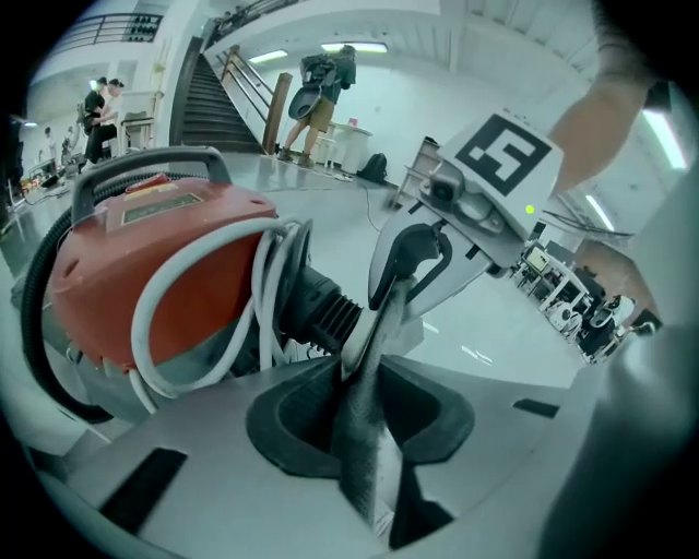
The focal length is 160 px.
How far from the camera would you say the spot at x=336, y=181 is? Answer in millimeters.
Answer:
Roughly 1249 millimeters from the viewpoint.
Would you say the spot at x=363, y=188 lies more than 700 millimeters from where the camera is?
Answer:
yes
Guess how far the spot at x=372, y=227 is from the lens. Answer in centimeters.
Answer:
160.4 centimeters, roughly.
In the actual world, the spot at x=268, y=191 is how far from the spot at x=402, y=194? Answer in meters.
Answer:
I'd say 2.605 meters.
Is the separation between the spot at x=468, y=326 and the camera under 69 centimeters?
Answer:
no
